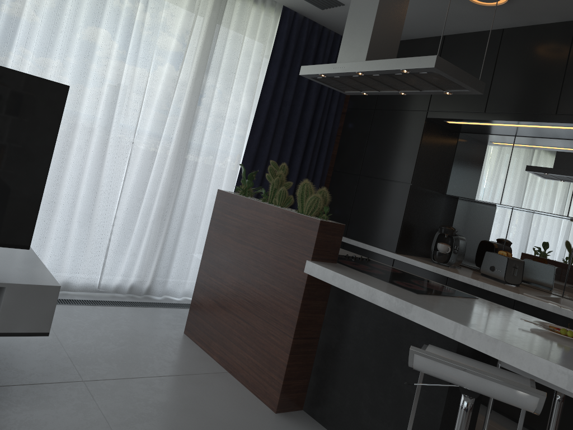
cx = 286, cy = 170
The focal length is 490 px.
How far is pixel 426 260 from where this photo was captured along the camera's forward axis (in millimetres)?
3967

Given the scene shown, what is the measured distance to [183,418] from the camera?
7.08ft

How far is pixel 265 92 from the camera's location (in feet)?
13.7

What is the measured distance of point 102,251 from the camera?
11.7 ft

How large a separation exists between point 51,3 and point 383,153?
8.94 ft

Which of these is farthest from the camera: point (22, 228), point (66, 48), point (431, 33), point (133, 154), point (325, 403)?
point (431, 33)

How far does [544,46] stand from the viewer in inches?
130

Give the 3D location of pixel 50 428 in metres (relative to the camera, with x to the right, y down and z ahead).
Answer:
(-0.89, 0.97, 1.86)

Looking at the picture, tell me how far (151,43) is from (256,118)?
1.04 meters

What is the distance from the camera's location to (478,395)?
5.23 feet

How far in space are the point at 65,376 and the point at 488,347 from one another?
1844 mm

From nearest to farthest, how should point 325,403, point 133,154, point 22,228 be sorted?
point 22,228 < point 325,403 < point 133,154

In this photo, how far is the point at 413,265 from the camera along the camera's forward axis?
12.2ft

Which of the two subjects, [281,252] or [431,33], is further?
[431,33]

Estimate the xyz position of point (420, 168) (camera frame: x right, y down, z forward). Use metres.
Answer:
(1.08, -0.02, 3.97)

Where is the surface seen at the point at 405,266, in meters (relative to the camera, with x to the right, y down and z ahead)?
(0.92, 0.74, 3.82)

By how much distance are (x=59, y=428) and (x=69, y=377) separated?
0.43 metres

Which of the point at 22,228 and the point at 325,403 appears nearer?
the point at 22,228

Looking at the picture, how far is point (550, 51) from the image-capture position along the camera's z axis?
3266mm

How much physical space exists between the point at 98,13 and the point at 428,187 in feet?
9.23

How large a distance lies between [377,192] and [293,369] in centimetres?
205

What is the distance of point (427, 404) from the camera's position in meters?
1.99

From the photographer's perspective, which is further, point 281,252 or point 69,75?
point 69,75
